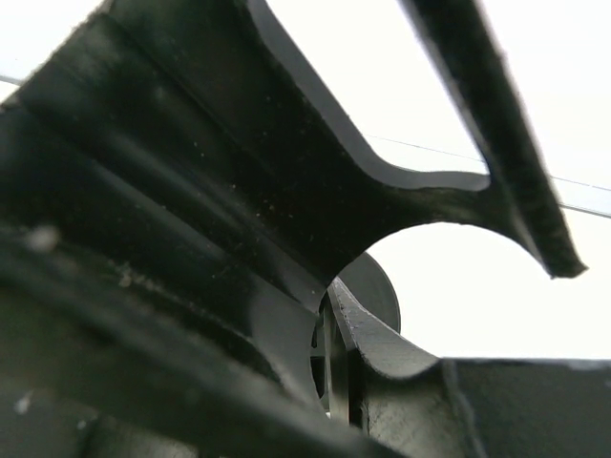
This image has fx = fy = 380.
Prompt: Camera distance of the surface at (351, 17)?
Response: 9.8 inches

Prompt: Camera distance of the surface at (574, 48)?
Response: 10.6 inches

Prompt: Camera distance of the surface at (576, 343)?
Response: 9.3 inches

Prompt: Camera distance of the surface at (385, 57)?
Response: 10.1 inches

